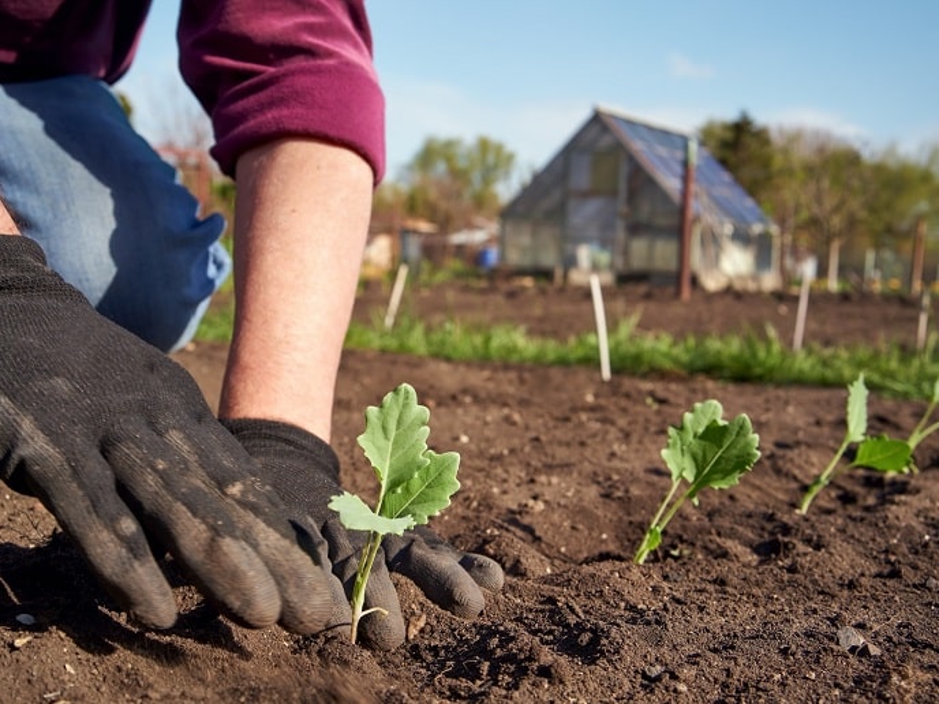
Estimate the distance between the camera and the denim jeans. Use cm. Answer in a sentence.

The camera sees the denim jeans at a depth of 139.9 cm.

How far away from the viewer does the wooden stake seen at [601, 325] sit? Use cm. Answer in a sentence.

Looking through the camera, the wooden stake seen at [601, 325] is about 216.2 cm away.

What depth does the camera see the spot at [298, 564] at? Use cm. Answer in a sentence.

In this image, the depth of the spot at [298, 564] is roughly 89.9 cm.

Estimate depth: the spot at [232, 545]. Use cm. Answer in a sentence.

The spot at [232, 545] sits 88.1 cm from the camera.

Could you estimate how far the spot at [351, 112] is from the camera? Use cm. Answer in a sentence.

The distance between the lens and the spot at [351, 112] is 117.2 cm.

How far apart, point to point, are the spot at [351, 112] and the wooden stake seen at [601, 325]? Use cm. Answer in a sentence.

Between the spot at [351, 112] and the wooden stake seen at [601, 325], the distance is 106.9 cm.

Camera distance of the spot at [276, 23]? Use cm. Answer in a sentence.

The camera is separated from the spot at [276, 23] by 119.8 cm.

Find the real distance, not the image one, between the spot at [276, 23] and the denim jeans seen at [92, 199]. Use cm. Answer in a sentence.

The actual distance between the spot at [276, 23] and the denim jeans seen at [92, 199] is close to 31.9 cm.

